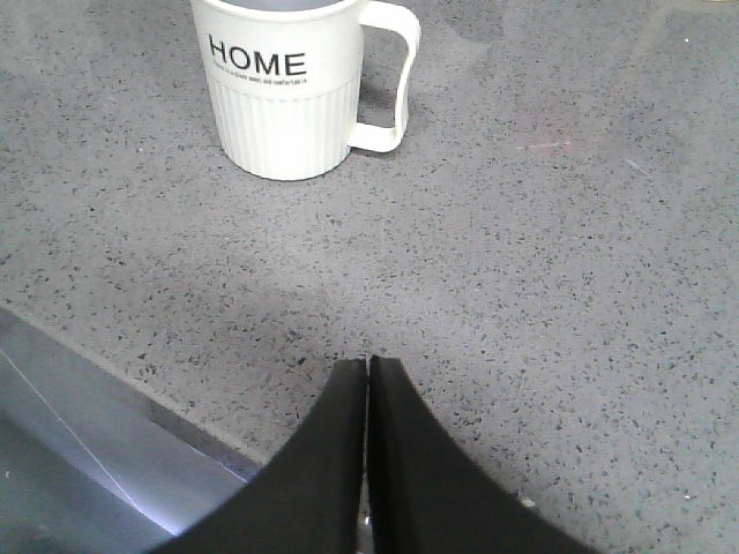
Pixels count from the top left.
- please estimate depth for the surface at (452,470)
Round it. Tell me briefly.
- Seen from the camera, the surface at (452,470) lies at a depth of 7 centimetres.
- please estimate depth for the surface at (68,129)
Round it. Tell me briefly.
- Seen from the camera, the surface at (68,129) lies at a depth of 32 centimetres.
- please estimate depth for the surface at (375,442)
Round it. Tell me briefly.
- Seen from the camera, the surface at (375,442) lies at a depth of 9 centimetres.
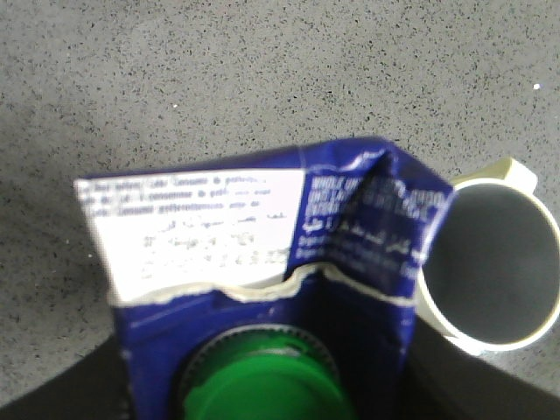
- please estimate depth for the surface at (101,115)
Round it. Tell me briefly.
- Seen from the camera, the surface at (101,115) lies at a depth of 30 centimetres.
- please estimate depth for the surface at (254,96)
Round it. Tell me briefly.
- Seen from the camera, the surface at (254,96) lies at a depth of 32 centimetres.
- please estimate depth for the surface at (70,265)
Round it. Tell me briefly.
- Seen from the camera, the surface at (70,265) lies at a depth of 27 centimetres.
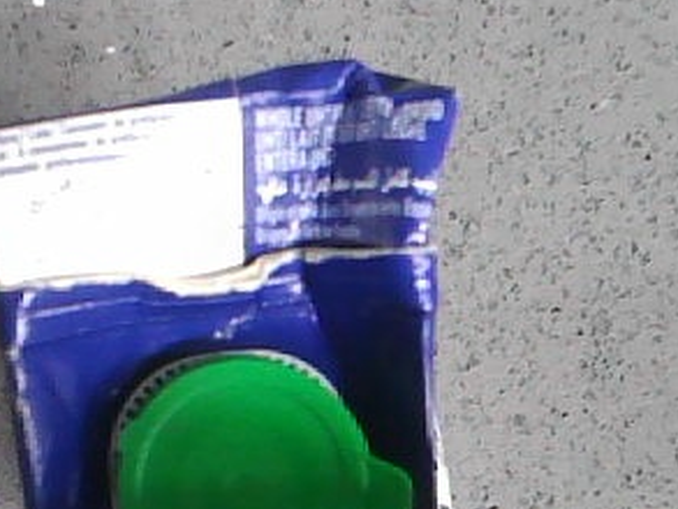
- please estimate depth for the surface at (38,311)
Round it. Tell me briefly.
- Seen from the camera, the surface at (38,311) lies at a depth of 14 centimetres.
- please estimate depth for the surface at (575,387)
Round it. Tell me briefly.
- Seen from the camera, the surface at (575,387) lies at a depth of 34 centimetres.
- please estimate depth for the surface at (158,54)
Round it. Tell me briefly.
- Seen from the camera, the surface at (158,54) lies at a depth of 37 centimetres.
